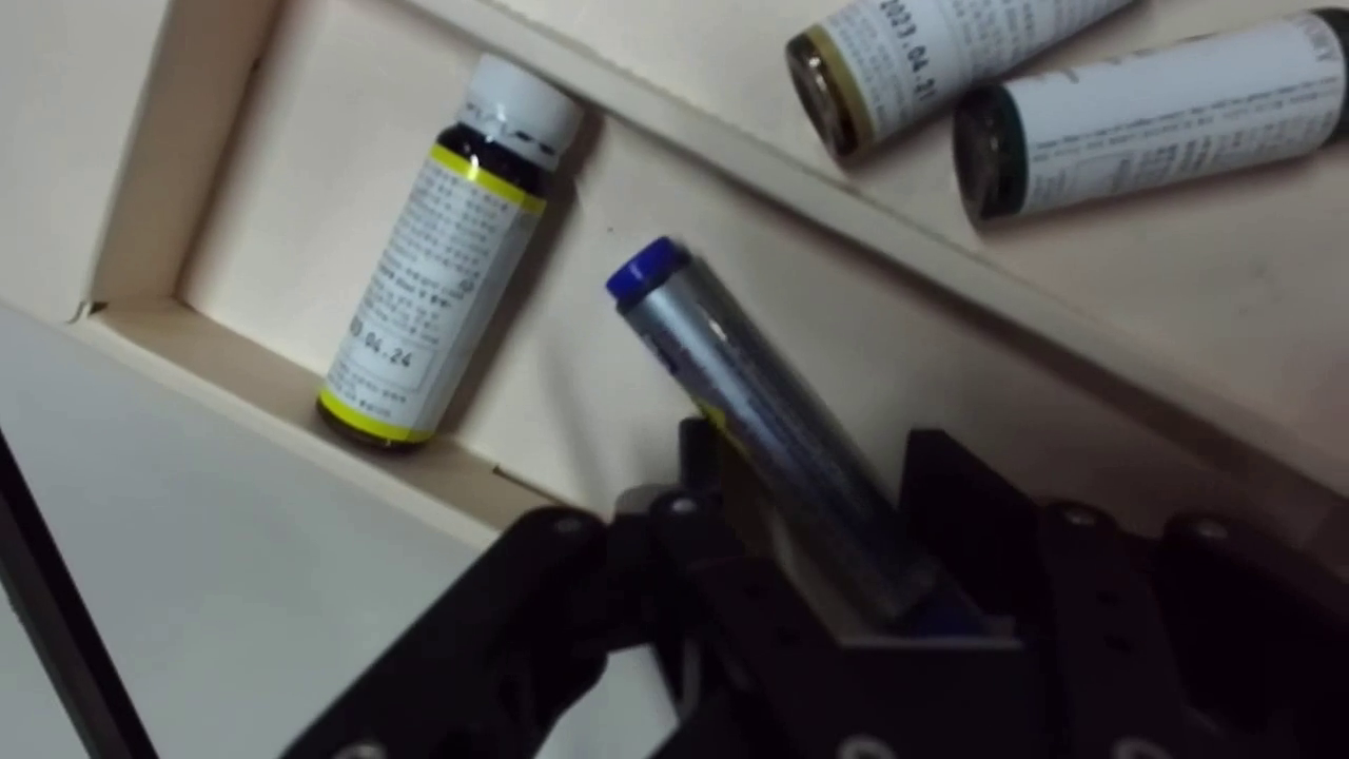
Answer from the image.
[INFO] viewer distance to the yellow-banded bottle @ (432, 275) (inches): 5.6
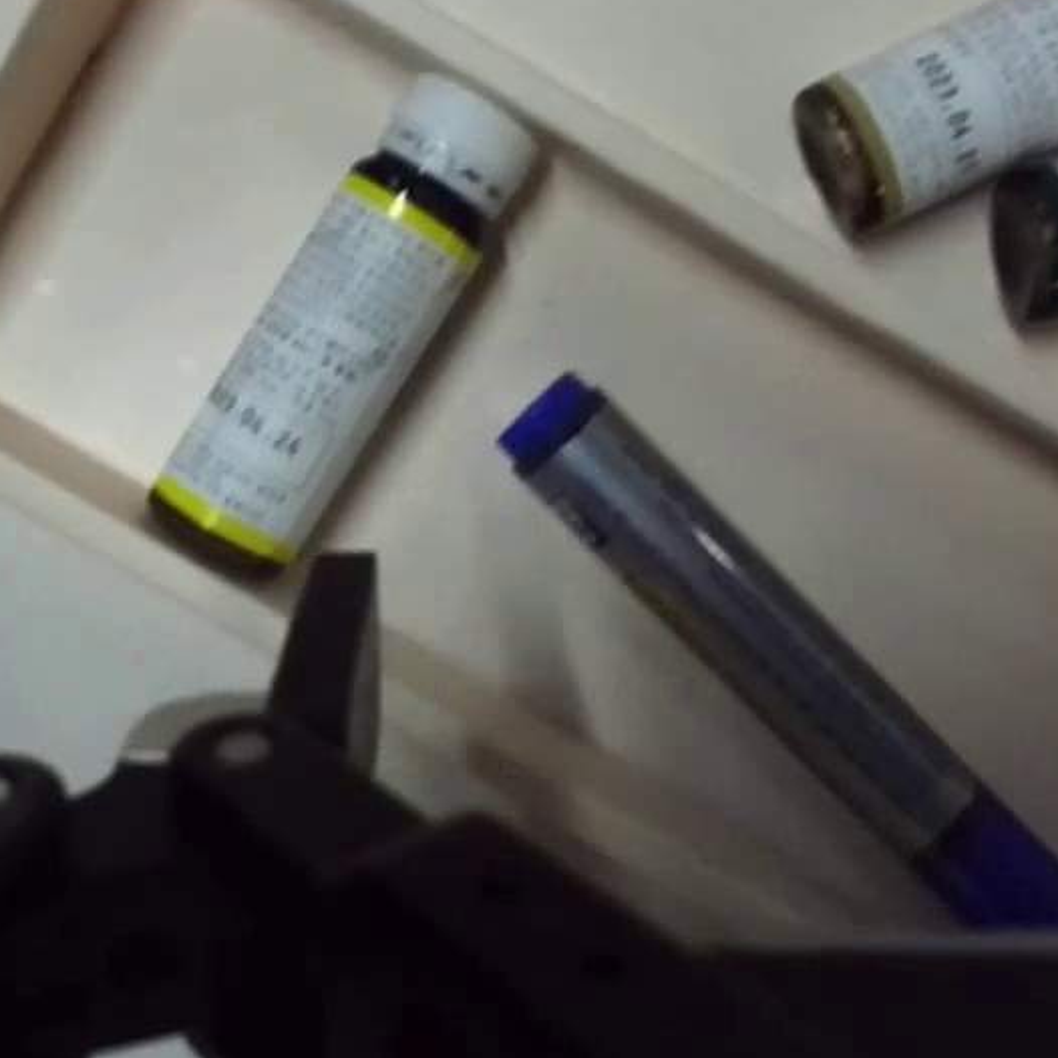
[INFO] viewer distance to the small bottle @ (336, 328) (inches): 8.3
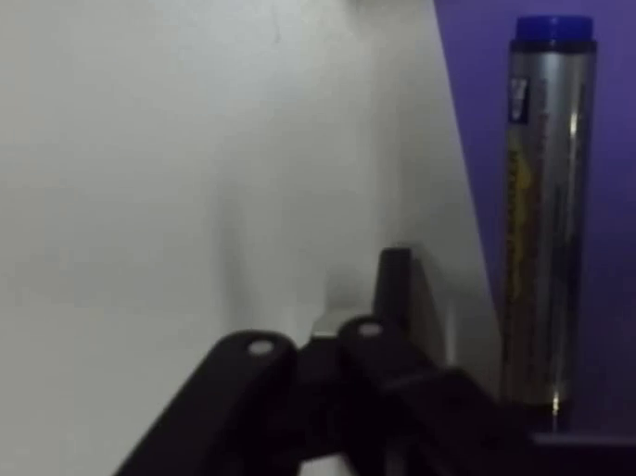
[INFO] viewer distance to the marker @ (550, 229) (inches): 5.9
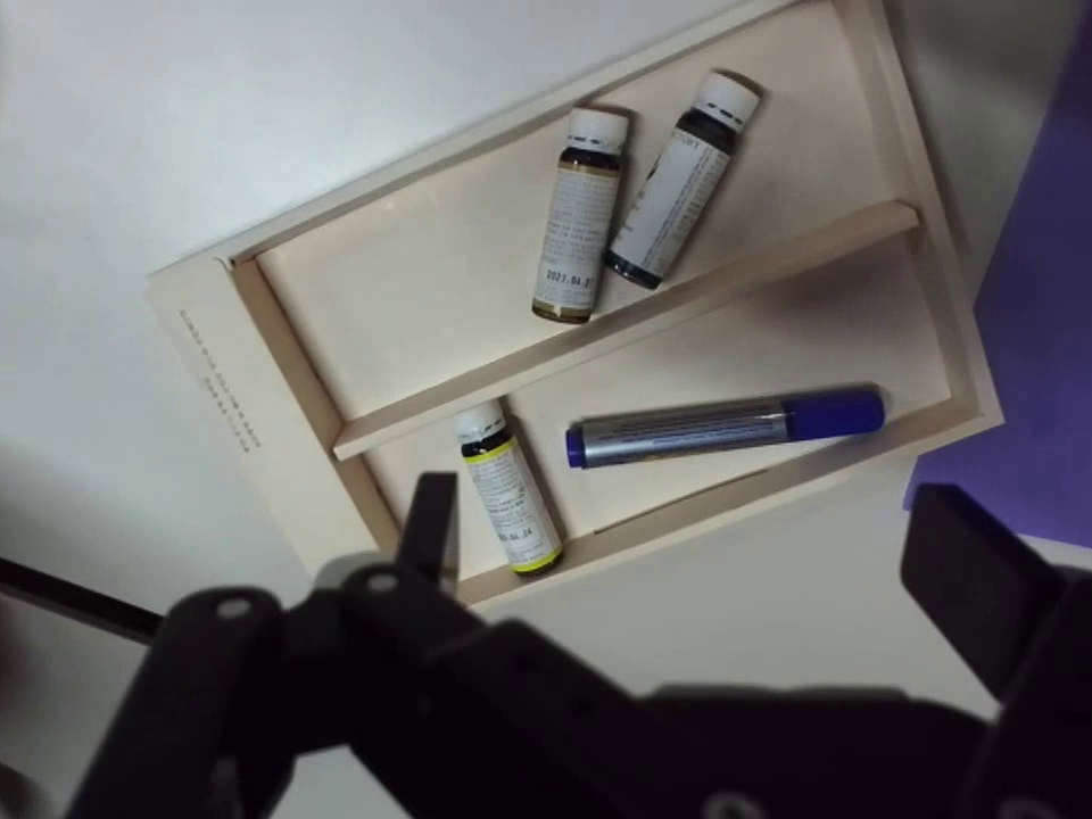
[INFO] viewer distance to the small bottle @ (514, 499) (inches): 13.5
